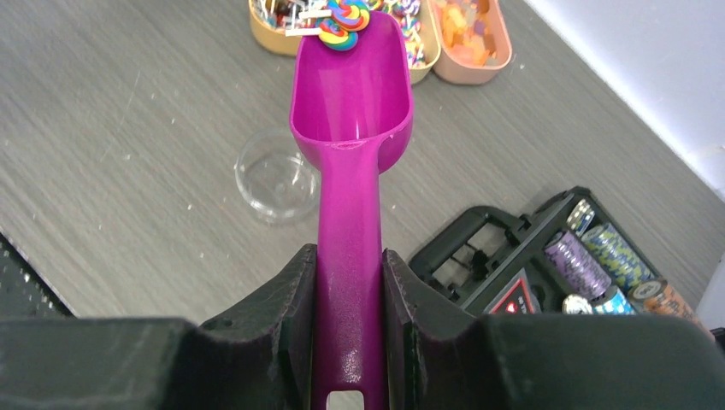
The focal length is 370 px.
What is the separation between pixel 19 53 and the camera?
361 mm

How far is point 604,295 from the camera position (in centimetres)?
38.4

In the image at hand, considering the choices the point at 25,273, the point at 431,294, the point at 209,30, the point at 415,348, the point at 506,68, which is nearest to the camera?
the point at 415,348

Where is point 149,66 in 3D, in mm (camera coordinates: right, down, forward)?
(-222, -153, 390)

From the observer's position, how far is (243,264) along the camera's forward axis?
0.360 m

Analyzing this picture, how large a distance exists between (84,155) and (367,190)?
343mm

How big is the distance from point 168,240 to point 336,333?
29.2 cm

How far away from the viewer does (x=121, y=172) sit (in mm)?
355

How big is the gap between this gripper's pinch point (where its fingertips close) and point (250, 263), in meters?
0.238

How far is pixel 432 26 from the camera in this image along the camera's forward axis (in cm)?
45.8

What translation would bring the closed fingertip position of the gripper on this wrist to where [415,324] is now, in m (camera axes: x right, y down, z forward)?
(0.014, 0.004, -0.078)

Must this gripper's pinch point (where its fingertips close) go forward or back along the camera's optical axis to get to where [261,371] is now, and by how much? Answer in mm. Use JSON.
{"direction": "back", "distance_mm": 93}

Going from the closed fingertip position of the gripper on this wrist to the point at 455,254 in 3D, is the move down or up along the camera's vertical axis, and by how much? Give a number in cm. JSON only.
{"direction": "down", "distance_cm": 3.0}

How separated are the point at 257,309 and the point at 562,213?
0.410m

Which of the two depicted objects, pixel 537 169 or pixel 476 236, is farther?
pixel 537 169

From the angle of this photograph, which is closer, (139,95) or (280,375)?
(280,375)

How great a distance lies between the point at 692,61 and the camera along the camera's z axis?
49.4cm

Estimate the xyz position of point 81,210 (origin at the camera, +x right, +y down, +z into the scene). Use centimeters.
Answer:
(-25.4, 0.1, 33.7)

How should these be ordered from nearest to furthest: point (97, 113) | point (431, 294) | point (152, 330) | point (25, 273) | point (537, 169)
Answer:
point (152, 330) → point (431, 294) → point (25, 273) → point (97, 113) → point (537, 169)

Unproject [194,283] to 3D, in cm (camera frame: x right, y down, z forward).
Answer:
(-15.3, 6.9, 34.4)

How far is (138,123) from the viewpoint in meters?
0.371

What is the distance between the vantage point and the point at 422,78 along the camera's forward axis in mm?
476

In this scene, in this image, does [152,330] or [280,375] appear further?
[280,375]

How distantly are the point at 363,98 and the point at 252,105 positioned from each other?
239 mm

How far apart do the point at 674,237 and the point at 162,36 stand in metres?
0.703

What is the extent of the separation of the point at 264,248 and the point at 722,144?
0.655 metres

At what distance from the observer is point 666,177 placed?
53.6 cm
